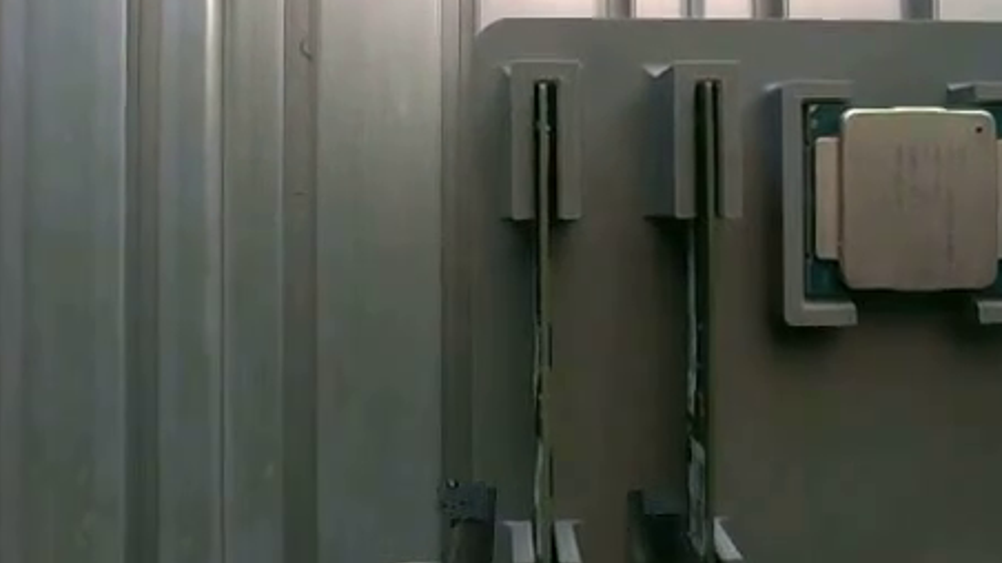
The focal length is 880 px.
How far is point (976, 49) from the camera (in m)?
0.221
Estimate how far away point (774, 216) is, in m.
0.215
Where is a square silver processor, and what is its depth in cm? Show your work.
Pixel: (916, 187)
Edges: (917, 109), (917, 291)
Size in pixels = 291 - 109 = 182 px
Physical size: about 4.3 cm
Depth = focal length * physical size / size in pixels = 880 * 4.3 / 182 = 20.8 cm
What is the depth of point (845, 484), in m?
0.216
